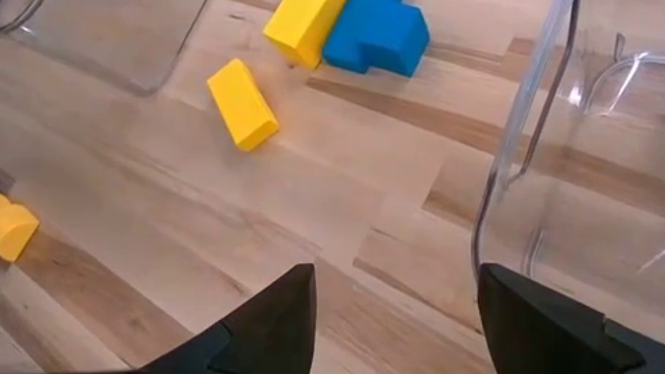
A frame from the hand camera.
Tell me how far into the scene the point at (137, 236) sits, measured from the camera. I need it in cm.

Roughly 33.4 centimetres

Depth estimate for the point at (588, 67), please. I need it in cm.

Roughly 23.7 centimetres

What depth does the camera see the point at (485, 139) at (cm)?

Roughly 24.9 centimetres

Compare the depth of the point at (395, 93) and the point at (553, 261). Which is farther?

The point at (395, 93)

